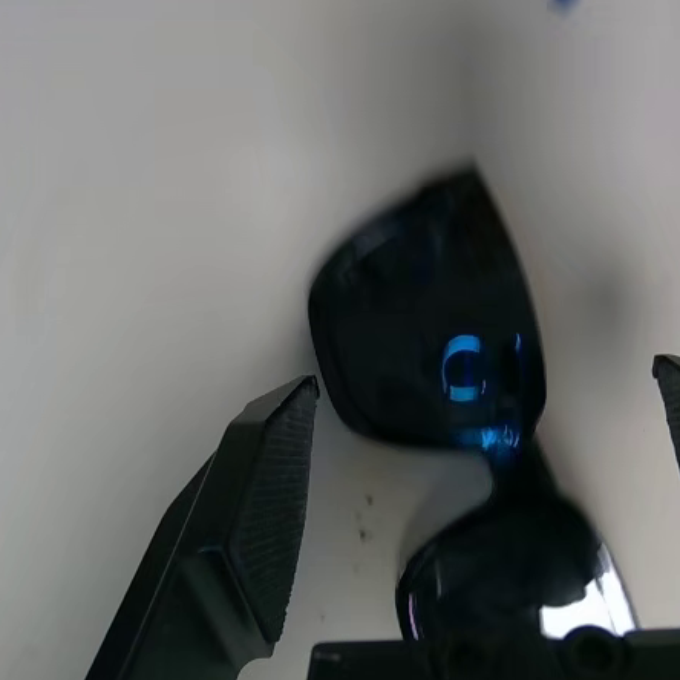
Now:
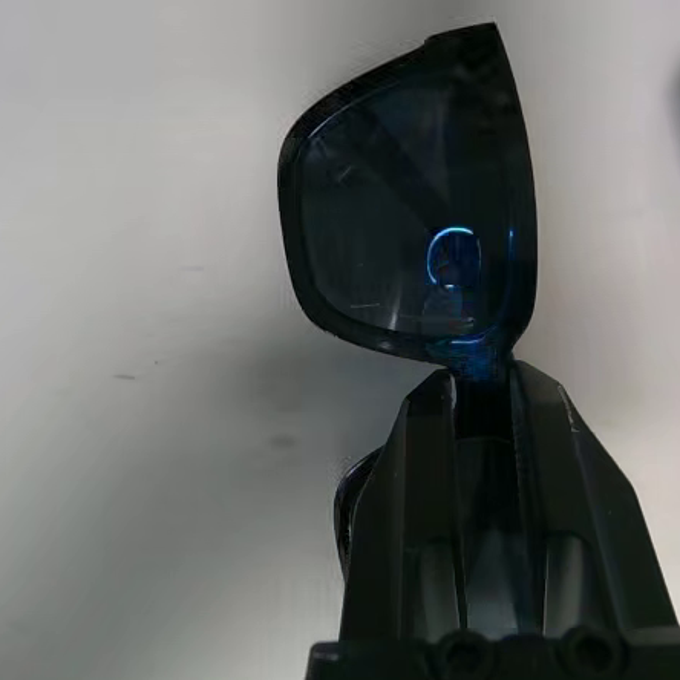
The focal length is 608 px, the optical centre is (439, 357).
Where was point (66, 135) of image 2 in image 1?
[140, 259]
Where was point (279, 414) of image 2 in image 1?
[345, 504]
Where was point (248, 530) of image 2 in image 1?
[323, 620]
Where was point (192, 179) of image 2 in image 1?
[253, 289]
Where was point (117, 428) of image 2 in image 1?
hidden
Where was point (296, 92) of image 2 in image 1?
[343, 199]
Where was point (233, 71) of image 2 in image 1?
[285, 185]
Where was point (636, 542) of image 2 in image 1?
on the gripper
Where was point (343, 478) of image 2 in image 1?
[410, 563]
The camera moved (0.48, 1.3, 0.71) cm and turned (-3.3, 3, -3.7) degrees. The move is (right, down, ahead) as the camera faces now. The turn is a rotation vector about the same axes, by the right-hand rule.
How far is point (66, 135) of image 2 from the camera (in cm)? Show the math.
Match in image 1: (140, 259)
Lens distortion: small
Without the rotation = (140, 259) rotated by (3.3, -3, 3.7) degrees = (104, 198)
Shift in y = 198 − 135 = 63 px
Pixels from centre = 198 − 357 = -159 px
Depth = (focal length × move down − pixels from centre × move ahead) ÷ shift = (608 × 1.3 − (-159) × 0.71) ÷ 63 = (790.4 − (-112.89)) ÷ 63 = 903.29 ÷ 63 = 14.3 cm
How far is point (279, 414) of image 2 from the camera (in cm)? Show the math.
Match in image 1: (345, 504)
Lens distortion: small
Without the rotation = (345, 504) rotated by (3.3, -3, 3.7) degrees = (305, 461)
Shift in y = 461 − 414 = 47 px
Pixels from centre = 461 − 357 = 104 px
Depth = (focal length × move down − pixels from centre × move ahead) ÷ shift = (608 × 1.3 − 104 × 0.71) ÷ 47 = (790.4 − 73.84) ÷ 47 = 716.56 ÷ 47 = 15.2 cm
